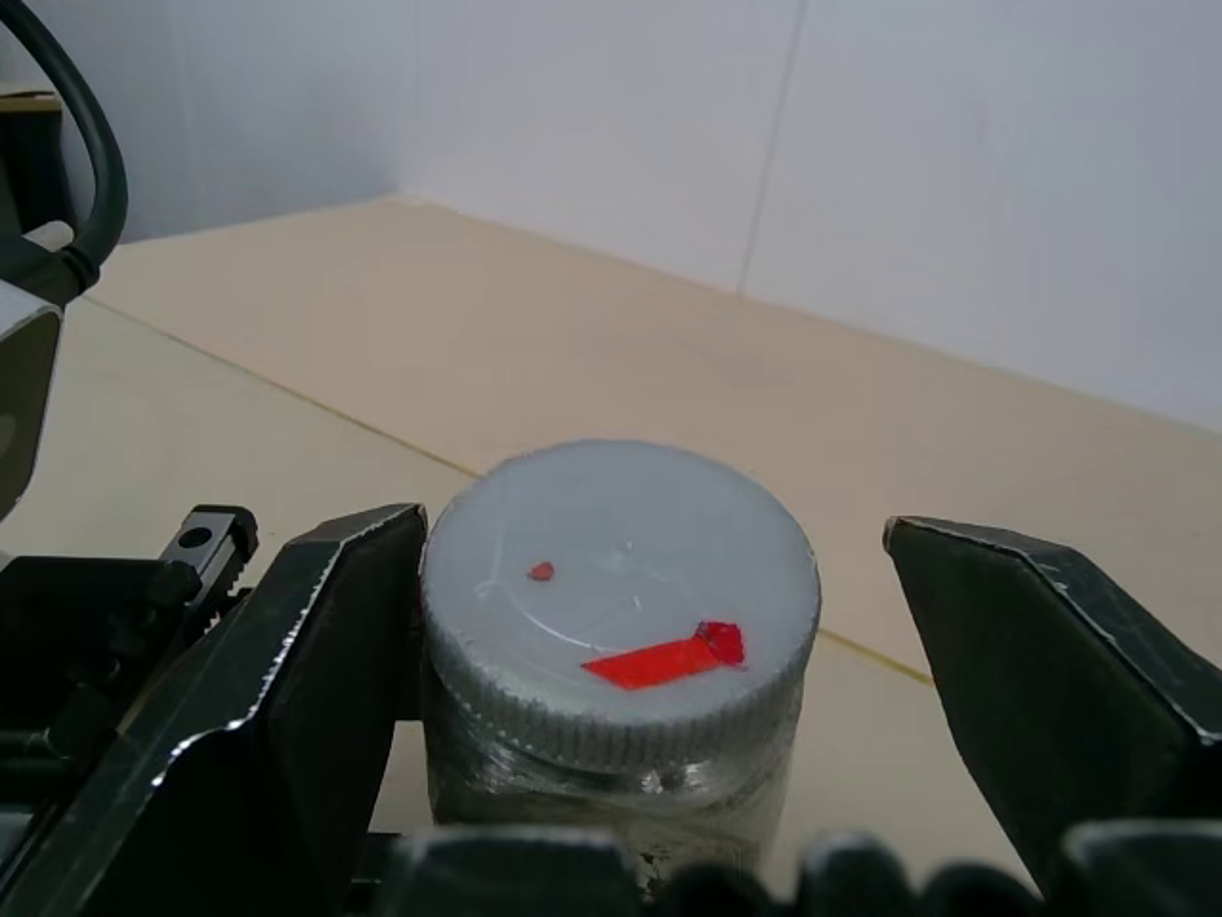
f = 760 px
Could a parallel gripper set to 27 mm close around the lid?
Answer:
No
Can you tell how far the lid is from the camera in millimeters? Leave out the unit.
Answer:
79
